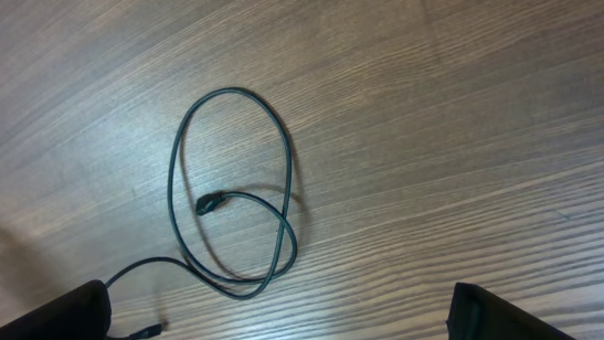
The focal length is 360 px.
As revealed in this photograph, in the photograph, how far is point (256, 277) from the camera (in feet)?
1.34

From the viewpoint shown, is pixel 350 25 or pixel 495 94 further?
pixel 350 25

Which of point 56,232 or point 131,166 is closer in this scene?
point 131,166

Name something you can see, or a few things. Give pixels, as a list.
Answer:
- looped cable [231,89]

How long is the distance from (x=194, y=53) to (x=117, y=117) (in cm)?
13.1

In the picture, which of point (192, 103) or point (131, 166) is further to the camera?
point (131, 166)

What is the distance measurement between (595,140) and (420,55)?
0.16m

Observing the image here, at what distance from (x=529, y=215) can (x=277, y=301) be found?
0.27m

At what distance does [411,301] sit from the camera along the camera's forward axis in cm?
37.0

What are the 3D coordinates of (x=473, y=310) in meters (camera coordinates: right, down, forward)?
(0.042, 0.034, 0.089)

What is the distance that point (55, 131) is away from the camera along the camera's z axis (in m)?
0.46

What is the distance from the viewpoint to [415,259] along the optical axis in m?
0.36

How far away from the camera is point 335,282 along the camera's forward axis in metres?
0.39

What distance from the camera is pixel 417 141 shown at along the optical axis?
1.138ft

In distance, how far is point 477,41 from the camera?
32.3 centimetres

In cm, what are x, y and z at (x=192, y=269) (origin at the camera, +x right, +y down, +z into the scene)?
(-13.3, 12.2, 43.0)

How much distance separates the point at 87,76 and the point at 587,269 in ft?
1.87

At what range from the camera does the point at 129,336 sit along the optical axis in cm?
46.7
